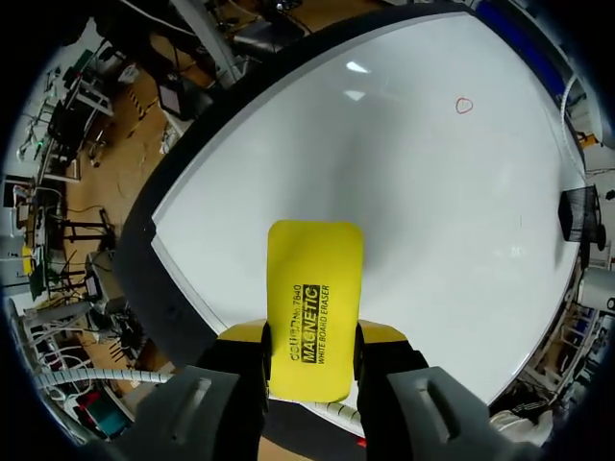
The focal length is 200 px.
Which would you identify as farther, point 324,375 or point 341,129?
point 341,129

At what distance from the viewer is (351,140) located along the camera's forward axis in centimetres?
16.9

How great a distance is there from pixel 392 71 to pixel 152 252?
0.358 m

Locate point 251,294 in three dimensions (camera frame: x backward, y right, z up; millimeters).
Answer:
(-178, -57, -55)

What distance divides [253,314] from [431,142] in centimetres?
24.4

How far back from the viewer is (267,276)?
9.1 centimetres

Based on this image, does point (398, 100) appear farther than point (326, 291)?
Yes

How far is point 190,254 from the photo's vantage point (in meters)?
0.183

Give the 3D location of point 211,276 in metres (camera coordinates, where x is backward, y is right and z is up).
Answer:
(-0.181, -0.100, -0.041)

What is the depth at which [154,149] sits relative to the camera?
1.010 metres

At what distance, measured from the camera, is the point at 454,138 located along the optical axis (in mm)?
159

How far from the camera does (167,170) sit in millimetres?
190

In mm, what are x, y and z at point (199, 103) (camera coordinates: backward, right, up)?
(-639, -490, 572)

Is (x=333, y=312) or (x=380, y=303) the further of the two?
(x=380, y=303)

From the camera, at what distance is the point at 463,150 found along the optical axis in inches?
6.23

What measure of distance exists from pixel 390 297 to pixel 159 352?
5.409 feet

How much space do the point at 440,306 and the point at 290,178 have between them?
0.191 metres

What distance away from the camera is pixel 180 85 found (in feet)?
1.607

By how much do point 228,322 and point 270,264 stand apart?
134 mm

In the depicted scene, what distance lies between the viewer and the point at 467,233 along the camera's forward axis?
160 mm

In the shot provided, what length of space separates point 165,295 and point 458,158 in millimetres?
364
